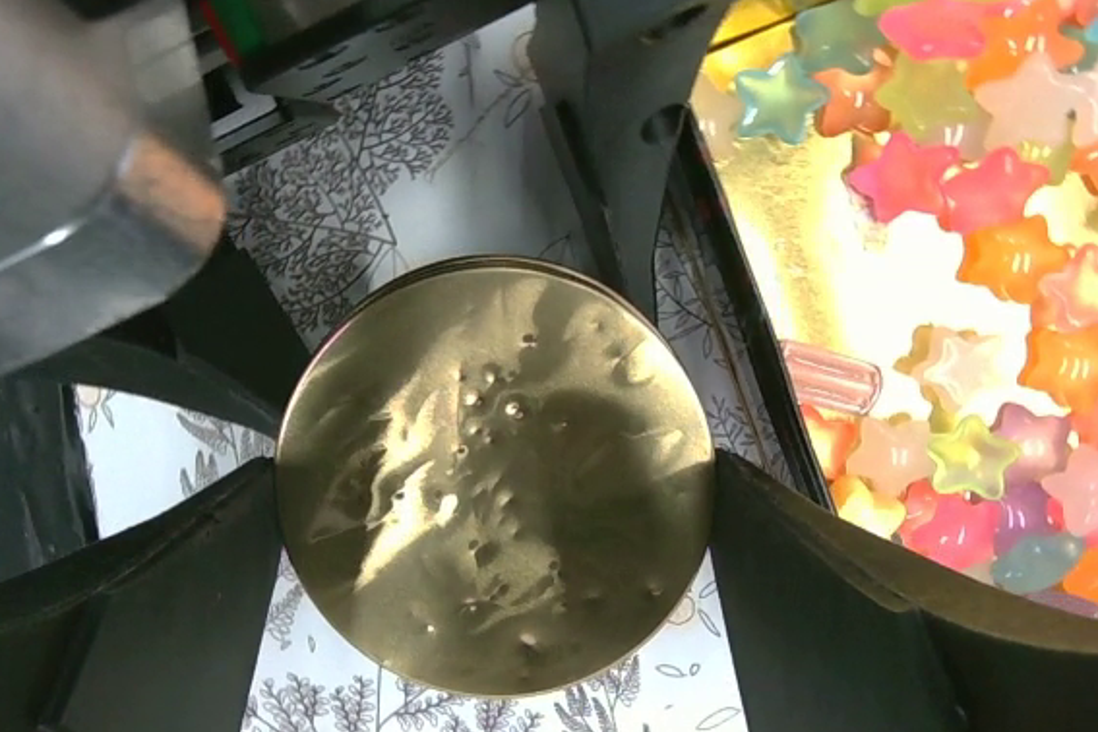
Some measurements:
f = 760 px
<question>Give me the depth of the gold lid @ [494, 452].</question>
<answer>0.138 meters</answer>
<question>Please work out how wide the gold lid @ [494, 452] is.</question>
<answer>0.079 meters</answer>
